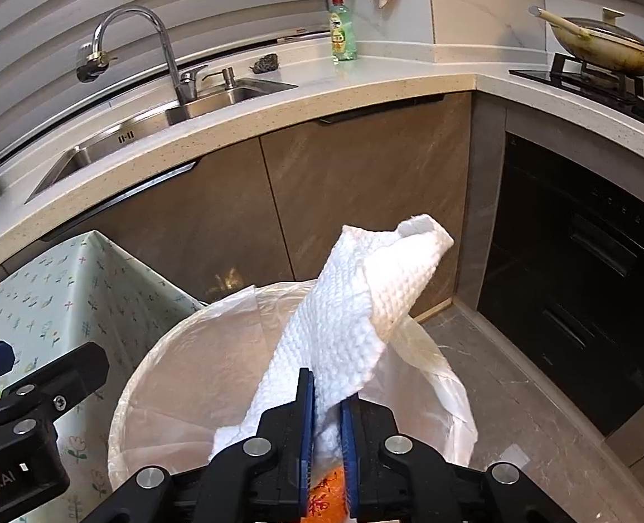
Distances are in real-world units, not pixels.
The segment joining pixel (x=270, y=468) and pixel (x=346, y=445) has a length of 0.020 m.
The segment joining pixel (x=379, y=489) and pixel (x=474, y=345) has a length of 1.076 m.
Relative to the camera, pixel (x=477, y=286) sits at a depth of 0.985 m.
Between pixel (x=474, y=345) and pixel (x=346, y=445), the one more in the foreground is pixel (x=346, y=445).
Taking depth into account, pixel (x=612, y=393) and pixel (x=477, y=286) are 0.527 m apart.
